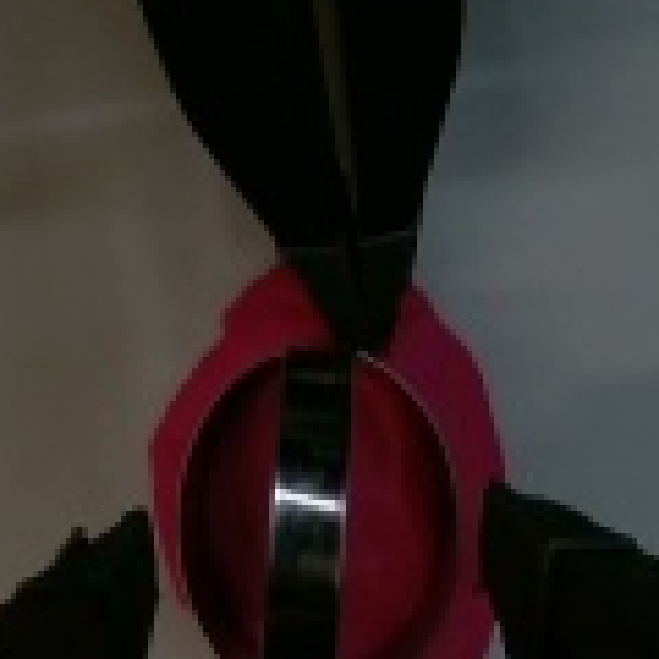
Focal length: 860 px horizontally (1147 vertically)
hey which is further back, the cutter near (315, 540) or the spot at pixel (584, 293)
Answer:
The spot at pixel (584, 293) is farther.
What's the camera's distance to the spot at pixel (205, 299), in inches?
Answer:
Close to 8.0 in.
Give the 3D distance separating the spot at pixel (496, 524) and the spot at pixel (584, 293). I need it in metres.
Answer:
It's about 0.073 m.
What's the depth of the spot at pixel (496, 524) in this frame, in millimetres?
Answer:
Somewhere near 139 mm.
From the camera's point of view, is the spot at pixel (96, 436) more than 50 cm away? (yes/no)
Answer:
no
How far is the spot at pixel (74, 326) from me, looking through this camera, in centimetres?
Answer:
Looks like 20.1 cm.
